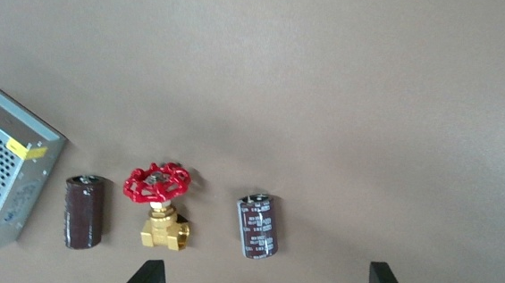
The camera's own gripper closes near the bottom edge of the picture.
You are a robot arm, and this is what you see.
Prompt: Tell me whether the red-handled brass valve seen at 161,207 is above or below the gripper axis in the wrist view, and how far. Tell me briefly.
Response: Should be 3 mm up.

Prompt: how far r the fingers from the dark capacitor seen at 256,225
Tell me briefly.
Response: 112 mm from the fingertips.

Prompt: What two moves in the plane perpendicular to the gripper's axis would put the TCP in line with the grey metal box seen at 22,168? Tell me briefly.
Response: Move the gripper 217 mm left and 35 mm up.

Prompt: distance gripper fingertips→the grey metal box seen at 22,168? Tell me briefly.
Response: Distance is 257 mm.

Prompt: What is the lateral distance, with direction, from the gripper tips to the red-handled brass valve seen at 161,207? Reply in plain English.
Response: Roughly 96 mm left for the red-handled brass valve seen at 161,207.

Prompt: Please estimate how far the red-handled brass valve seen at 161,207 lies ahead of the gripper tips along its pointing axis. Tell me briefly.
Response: 122 mm in the pointing direction.

